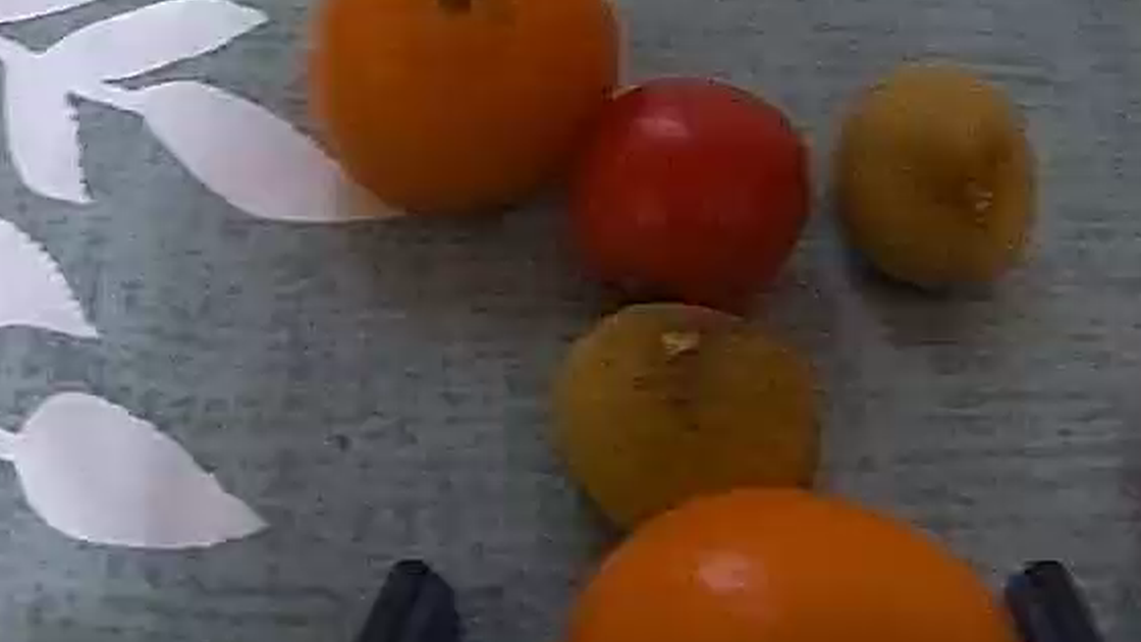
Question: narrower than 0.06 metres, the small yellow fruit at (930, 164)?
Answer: yes

